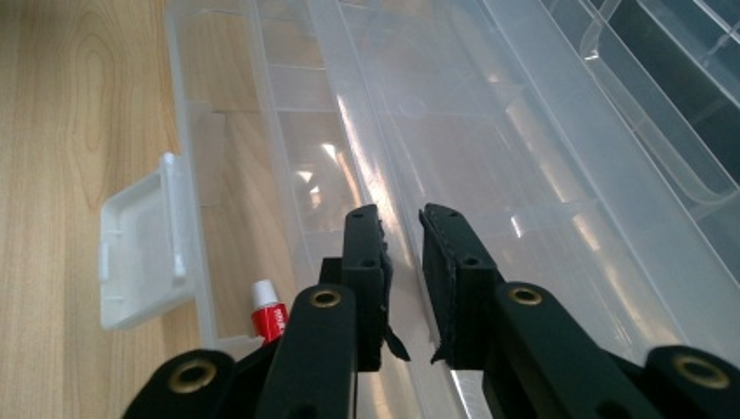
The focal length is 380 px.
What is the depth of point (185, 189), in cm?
16.8
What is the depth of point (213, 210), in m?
0.273
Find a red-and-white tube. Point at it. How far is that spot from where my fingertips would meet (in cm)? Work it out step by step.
Where the fingertips would meet: pixel (399, 231), depth ~ 11.2 cm
Red-and-white tube: pixel (271, 313), depth ~ 22.6 cm
Ahead = object depth - fingertip depth = 22.6 - 11.2 = 11.4 cm
Right of the fingertips ~ -6.7 cm
Down from the fingertips ~ 5.5 cm
Straight-line distance = sqrt(ahead**2 + right**2 + down**2) = sqrt(11.4**2 + (-6.7)**2 + 5.5**2) = 14.3 cm
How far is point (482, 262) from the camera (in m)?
0.077
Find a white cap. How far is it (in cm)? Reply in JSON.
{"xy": [262, 290], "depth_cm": 23.4}
